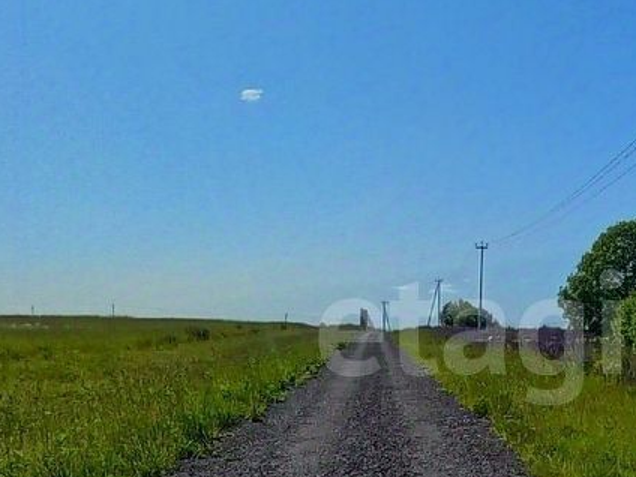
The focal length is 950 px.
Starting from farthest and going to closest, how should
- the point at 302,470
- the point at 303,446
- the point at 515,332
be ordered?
the point at 515,332 → the point at 303,446 → the point at 302,470

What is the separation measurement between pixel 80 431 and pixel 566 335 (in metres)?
29.8

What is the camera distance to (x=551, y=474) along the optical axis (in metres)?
11.2

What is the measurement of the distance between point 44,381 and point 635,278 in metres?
49.5

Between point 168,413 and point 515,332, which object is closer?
point 168,413

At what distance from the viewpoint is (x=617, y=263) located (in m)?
71.8

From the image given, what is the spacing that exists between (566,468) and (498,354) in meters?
26.0

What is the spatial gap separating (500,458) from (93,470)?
514 centimetres

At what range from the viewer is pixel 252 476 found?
39.5 feet

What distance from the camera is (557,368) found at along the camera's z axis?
27.6 meters

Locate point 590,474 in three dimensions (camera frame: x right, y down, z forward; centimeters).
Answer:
(311, 267, 1073)

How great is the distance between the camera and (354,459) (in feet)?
43.0

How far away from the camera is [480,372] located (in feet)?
92.9

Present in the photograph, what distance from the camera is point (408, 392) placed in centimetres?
2387

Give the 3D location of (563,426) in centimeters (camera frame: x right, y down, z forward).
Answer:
(391, 297, 1496)

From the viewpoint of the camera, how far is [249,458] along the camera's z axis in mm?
13479

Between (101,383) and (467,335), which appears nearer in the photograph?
(101,383)

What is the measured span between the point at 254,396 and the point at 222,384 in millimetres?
1967

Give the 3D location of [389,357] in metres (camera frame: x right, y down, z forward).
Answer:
(3.40, 5.32, 43.57)

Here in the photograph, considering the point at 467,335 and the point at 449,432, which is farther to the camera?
the point at 467,335

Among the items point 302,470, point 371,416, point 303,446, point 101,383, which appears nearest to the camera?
point 302,470

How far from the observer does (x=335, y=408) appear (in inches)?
783

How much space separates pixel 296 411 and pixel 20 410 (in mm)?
6513
